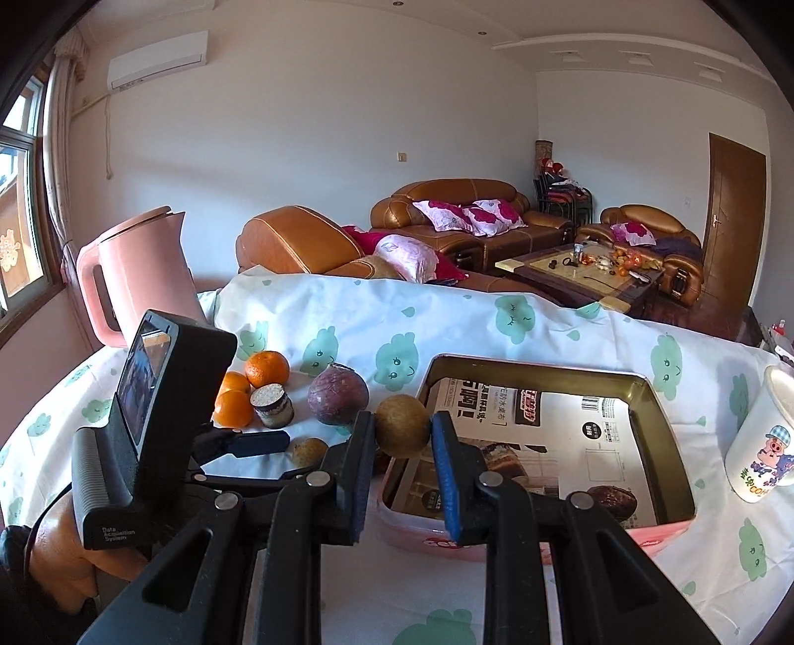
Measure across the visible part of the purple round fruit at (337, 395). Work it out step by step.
True size: about 4.9 cm
Endpoints: (316, 417), (358, 375)
Size in the image = sqrt((358 - 316)^2 + (417 - 375)^2) = 59 px
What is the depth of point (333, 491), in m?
0.075
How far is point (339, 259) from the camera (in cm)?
116.7
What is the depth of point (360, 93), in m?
1.988
